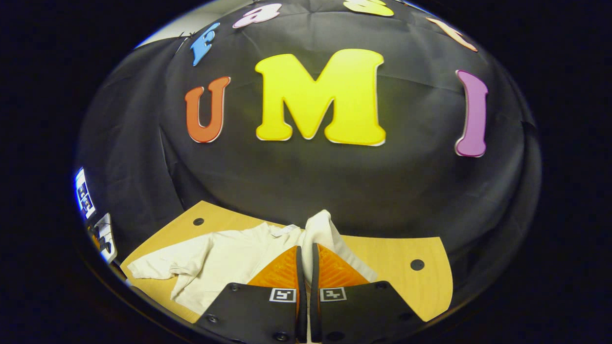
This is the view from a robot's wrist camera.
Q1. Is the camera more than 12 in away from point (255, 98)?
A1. Yes

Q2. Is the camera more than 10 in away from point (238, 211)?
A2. Yes

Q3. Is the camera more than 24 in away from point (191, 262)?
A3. No

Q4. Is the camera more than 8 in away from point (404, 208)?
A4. Yes

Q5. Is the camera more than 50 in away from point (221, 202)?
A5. No

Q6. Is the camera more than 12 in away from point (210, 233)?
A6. Yes

